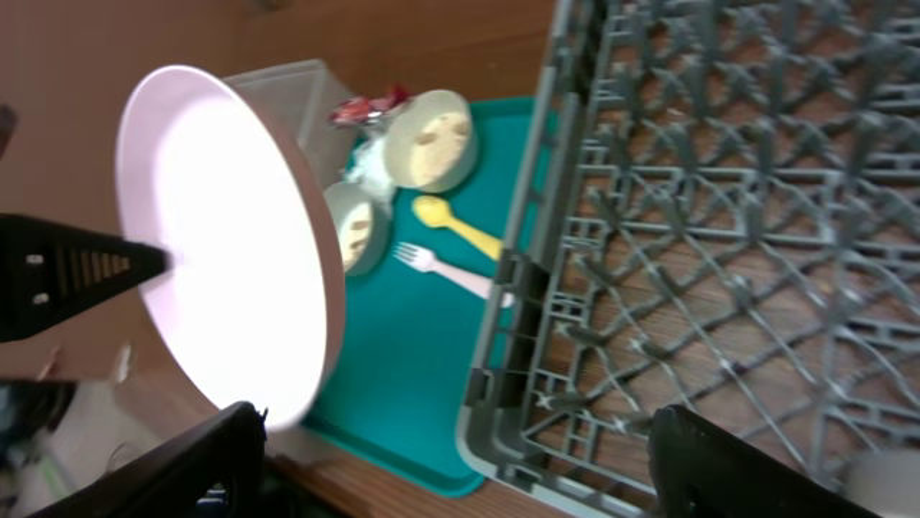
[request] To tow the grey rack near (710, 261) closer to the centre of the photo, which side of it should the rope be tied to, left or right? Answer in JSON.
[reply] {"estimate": "left"}
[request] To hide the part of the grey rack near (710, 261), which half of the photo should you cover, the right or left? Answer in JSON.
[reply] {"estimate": "right"}
